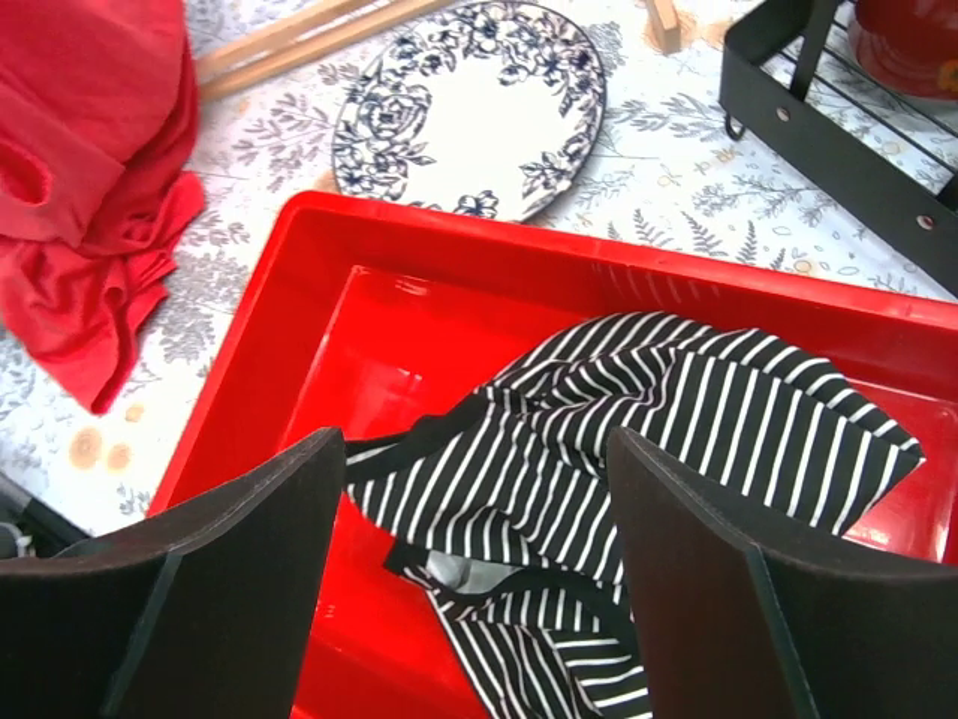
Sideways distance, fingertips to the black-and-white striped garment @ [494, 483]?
right: 8mm

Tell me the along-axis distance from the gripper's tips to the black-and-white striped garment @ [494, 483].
around 54mm

